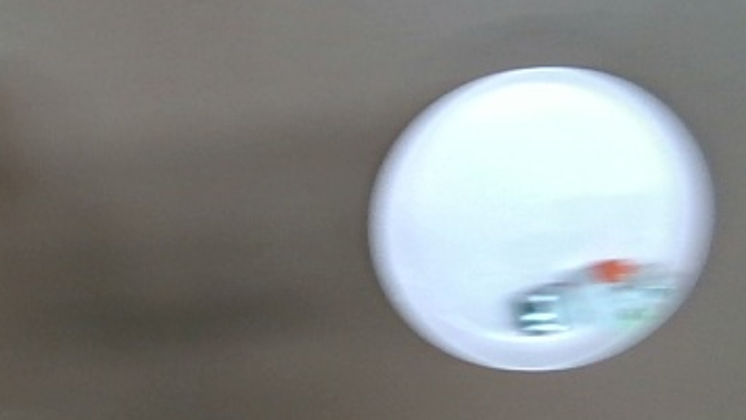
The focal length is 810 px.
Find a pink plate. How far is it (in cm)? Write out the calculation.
Location: (510, 191)
Edges: (368, 219), (713, 219)
Size in the image = 713 − 368 = 345 px
Physical size ≈ 20.4 cm
Depth = focal length × physical size ÷ size in the image = 810 × 20.4 ÷ 345 = 47.9 cm
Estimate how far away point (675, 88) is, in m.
0.459
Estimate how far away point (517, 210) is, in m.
0.493
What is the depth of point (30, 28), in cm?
52.2
